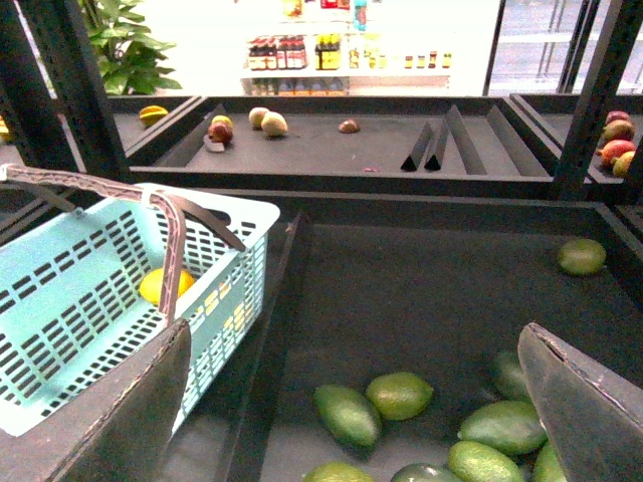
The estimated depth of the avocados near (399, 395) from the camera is 506 millimeters.
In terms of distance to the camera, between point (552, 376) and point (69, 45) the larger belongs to point (69, 45).
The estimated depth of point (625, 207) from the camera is 823 millimeters.
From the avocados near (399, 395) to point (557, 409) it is 450 millimeters.
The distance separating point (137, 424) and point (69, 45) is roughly 962 millimeters.
